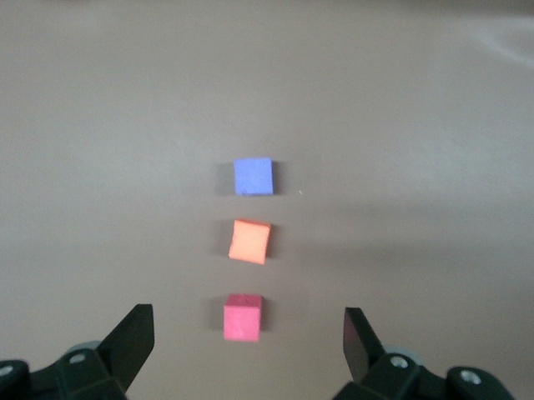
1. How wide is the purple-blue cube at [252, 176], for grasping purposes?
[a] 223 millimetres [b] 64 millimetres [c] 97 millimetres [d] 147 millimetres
b
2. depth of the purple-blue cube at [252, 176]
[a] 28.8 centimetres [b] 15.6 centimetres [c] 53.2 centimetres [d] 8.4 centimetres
c
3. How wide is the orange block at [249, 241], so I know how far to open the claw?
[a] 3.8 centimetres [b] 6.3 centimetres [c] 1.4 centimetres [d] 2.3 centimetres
b
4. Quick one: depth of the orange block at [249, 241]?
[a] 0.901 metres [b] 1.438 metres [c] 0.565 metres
c
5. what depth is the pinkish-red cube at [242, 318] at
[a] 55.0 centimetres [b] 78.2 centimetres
a
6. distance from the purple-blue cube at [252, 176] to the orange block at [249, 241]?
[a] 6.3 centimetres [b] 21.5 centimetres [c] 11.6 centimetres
c
